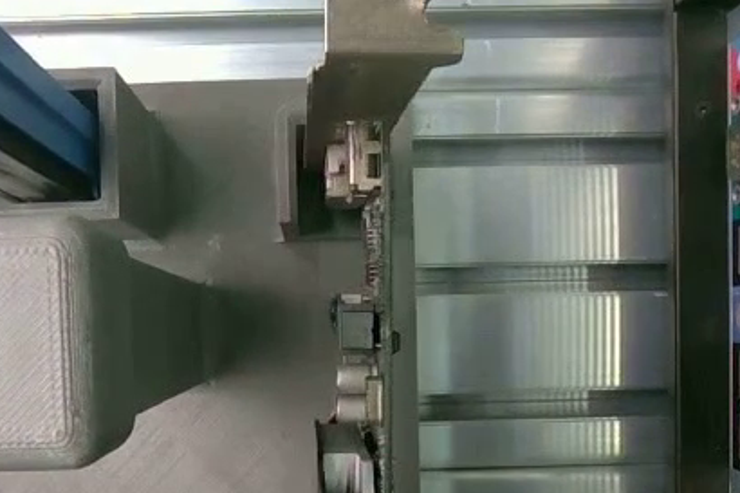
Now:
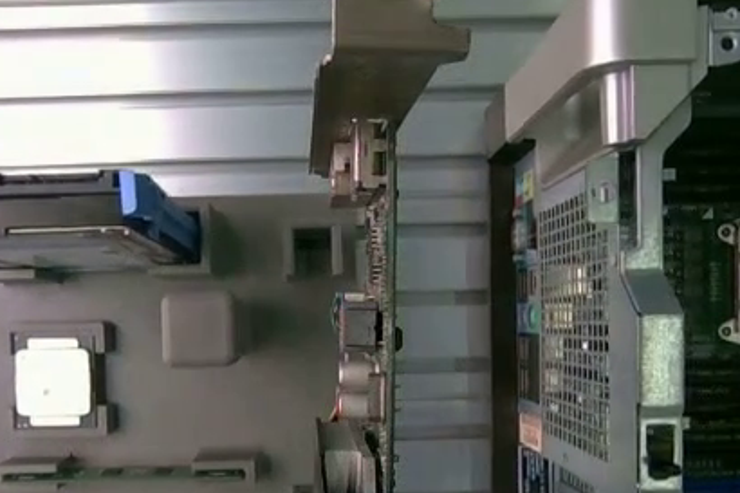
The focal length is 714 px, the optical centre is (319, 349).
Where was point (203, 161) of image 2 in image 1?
[124, 22]
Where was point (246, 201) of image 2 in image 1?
[204, 93]
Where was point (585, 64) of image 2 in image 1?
out of view
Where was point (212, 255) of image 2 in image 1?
[122, 184]
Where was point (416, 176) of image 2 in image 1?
[523, 49]
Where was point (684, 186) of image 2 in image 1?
out of view
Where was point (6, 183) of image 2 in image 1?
out of view
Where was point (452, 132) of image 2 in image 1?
out of view
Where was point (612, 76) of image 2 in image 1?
out of view
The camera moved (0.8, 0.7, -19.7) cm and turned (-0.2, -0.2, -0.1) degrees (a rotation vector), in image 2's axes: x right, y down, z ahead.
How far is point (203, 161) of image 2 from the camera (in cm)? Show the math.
Same point in image 1: (124, 22)
Lens distortion: small
Corrected for the turn = (124, 22) rotated by (0.2, 0.2, 0.1) degrees = (127, 19)
Shift in y = 19 - 161 = -142 px
Pixels from centre = 19 - 349 = -330 px
Depth = (focal length * move down - pixels from centre * move ahead) / shift = (714 * 0.7 - (-330) * (-19.7)) / (-142) = (499.8 - 6501) / (-142) = -6001.2 / (-142) = 42.3 cm
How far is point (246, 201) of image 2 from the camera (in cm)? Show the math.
Same point in image 1: (204, 93)
Lens distortion: small
Corrected for the turn = (204, 93) rotated by (0.2, 0.2, 0.1) degrees = (207, 90)
Shift in y = 90 - 201 = -111 px
Pixels from centre = 90 - 349 = -259 px
Depth = (focal length * move down - pixels from centre * move ahead) / shift = (714 * 0.7 - (-259) * (-19.7)) / (-111) = (499.8 - 5102.3) / (-111) = -4602.5 / (-111) = 41.5 cm
